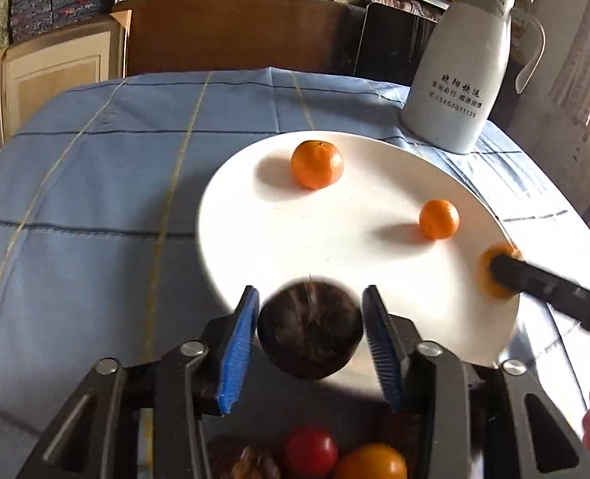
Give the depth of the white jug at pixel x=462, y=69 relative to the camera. 313 mm
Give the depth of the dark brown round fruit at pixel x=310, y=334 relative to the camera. 102 mm
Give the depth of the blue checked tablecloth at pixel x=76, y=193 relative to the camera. 223 mm
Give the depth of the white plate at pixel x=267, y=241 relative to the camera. 216 mm
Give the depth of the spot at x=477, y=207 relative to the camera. 248 mm
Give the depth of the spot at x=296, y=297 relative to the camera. 110 mm
